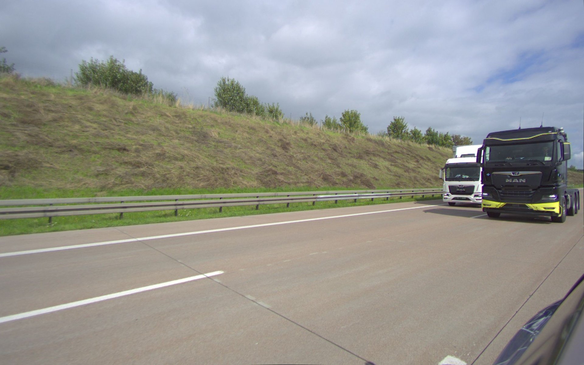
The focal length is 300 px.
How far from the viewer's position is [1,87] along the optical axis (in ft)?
58.8

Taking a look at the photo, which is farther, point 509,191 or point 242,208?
point 242,208

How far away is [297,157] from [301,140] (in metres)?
4.44

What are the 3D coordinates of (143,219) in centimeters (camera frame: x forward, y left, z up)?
(1085, 521, -139)

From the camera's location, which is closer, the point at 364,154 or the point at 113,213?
the point at 113,213

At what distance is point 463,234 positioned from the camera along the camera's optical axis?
8.54 meters

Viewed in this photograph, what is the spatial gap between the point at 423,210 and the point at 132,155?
1613 cm

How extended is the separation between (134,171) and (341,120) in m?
41.0

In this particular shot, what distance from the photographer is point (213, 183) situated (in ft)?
59.3

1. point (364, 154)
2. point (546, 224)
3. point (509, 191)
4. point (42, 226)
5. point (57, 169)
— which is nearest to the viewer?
point (42, 226)

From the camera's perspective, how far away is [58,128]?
16687 mm

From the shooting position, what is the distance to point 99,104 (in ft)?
68.2

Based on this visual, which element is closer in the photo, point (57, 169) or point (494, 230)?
point (494, 230)

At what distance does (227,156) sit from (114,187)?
8.49m

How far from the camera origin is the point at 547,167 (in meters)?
11.0

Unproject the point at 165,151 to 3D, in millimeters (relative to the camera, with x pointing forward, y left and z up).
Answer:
(19094, 7764, 1689)

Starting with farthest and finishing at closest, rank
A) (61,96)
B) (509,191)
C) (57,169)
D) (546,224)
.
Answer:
(61,96)
(57,169)
(509,191)
(546,224)

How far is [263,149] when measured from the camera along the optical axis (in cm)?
2542

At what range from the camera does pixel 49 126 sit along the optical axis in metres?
16.6

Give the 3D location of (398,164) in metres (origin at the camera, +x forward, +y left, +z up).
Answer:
(38.62, -14.16, 1.82)

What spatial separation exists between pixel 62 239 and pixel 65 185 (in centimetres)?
707

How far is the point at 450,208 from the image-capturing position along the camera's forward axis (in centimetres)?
1658

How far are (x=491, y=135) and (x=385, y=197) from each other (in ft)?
35.4
